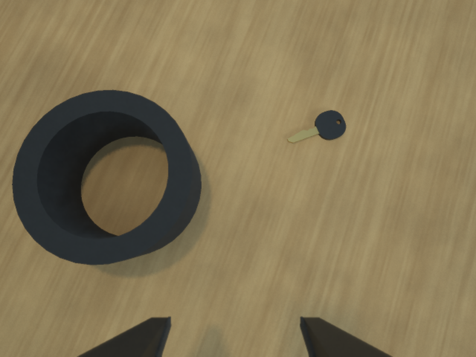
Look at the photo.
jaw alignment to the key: Right by 0.068 metres, then up by 0.074 metres.
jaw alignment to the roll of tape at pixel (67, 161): Left by 0.113 metres, then up by 0.052 metres.
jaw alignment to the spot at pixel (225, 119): Left by 0.008 metres, then up by 0.080 metres.
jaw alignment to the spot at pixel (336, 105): Right by 0.080 metres, then up by 0.090 metres.
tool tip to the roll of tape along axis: 0.090 metres.
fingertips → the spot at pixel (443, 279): 0.175 metres.
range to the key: 0.219 metres.
